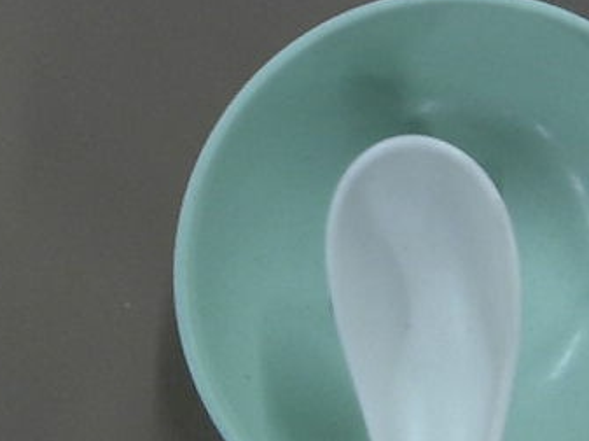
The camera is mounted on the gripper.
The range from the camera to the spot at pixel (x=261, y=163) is 22 cm.
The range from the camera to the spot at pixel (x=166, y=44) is 26 cm.
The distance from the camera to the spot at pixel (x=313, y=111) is 22 cm.
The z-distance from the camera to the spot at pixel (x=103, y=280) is 27 cm.
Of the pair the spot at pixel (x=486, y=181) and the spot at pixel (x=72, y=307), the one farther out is the spot at pixel (x=72, y=307).
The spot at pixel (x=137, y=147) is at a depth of 26 cm.
